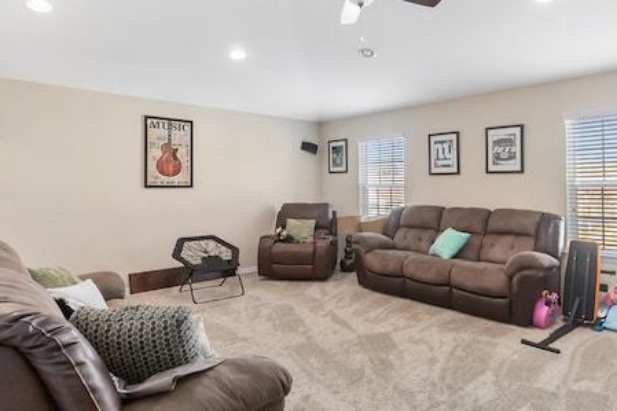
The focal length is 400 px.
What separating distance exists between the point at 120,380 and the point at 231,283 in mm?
4035

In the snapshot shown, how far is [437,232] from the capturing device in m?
4.81

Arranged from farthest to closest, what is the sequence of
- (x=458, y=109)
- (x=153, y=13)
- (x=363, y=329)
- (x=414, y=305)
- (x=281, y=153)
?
(x=281, y=153), (x=458, y=109), (x=414, y=305), (x=363, y=329), (x=153, y=13)

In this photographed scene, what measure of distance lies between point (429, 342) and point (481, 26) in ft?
8.00

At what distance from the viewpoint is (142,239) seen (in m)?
5.24

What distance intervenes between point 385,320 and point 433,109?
3.05 meters

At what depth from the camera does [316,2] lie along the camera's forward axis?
2.56m

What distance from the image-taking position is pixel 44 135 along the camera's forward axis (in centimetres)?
459

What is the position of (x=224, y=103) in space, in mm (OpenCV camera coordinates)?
(-1118, -1390, 5567)

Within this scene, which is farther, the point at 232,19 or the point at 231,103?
the point at 231,103

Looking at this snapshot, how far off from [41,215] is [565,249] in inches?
220

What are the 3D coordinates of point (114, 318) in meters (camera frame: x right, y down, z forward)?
(-0.64, 0.37, 1.41)

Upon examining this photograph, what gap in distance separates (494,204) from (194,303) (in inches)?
143

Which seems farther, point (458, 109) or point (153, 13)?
point (458, 109)

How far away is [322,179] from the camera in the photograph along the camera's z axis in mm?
7004

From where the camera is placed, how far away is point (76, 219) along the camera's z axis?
4796 millimetres

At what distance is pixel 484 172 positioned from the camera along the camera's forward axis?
4.73 meters

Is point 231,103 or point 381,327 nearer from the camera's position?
point 381,327

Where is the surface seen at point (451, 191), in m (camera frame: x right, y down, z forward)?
(1.89, -0.18, 5.10)

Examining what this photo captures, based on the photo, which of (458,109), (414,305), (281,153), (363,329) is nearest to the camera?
(363,329)

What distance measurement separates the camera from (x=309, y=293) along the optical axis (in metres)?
4.73

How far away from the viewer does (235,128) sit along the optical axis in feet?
19.6

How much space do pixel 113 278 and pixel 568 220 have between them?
4.32 meters
